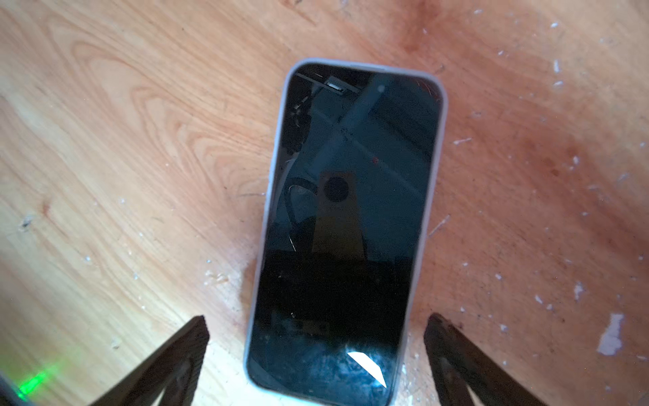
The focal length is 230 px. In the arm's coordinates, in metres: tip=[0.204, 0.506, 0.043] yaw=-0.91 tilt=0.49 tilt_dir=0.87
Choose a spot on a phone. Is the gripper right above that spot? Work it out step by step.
Phone: at (359, 136)
Where the gripper would land: (317, 310)
Offset right in the image ≈ 0.020 m
Offset up in the image ≈ 0.077 m
Image right, in the arm's axes = (cos(yaw), sin(yaw)) = (cos(-0.91), sin(-0.91)) = (0.614, -0.790)
Image up, in the arm's axes = (-sin(yaw), cos(yaw)) = (0.790, 0.614)
Move = offset right * image right + offset up * image up = 0.020 * (0.614, -0.790) + 0.077 * (0.790, 0.614) = (0.073, 0.031) m
Target = tip + move = (0.204, 0.506) + (0.073, 0.031) = (0.277, 0.537) m
Length of the move = sqrt(0.073^2 + 0.031^2) = 0.079 m
Lined up (within 0.02 m)? 0.079 >= 0.02, so no
